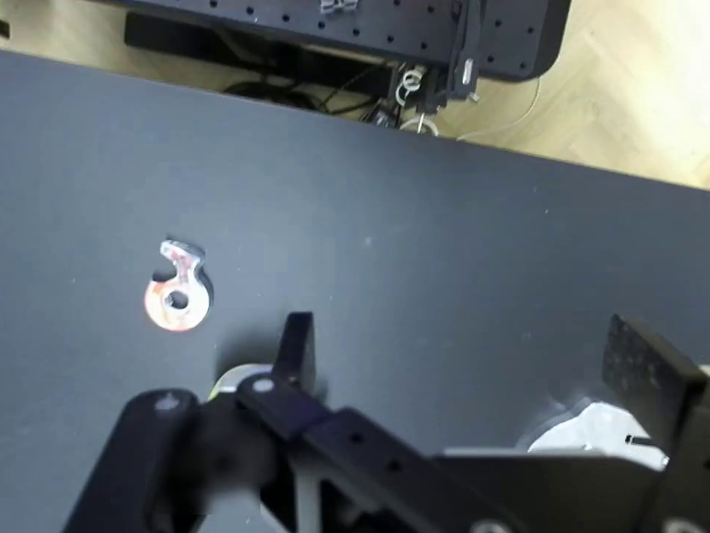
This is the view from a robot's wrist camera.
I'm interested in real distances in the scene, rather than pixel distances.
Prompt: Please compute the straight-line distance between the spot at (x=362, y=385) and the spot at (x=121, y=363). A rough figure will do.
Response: 26 cm

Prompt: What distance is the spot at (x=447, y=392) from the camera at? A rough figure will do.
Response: 62 cm

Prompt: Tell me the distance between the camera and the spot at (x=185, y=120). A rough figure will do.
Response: 53 cm

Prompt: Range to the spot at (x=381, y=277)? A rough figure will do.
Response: 58 cm

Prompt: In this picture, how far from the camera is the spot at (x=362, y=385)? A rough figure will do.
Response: 61 cm

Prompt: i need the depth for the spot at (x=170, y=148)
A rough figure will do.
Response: 54 cm

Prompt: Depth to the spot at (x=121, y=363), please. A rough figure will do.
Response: 59 cm

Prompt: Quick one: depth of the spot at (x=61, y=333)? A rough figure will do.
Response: 57 cm

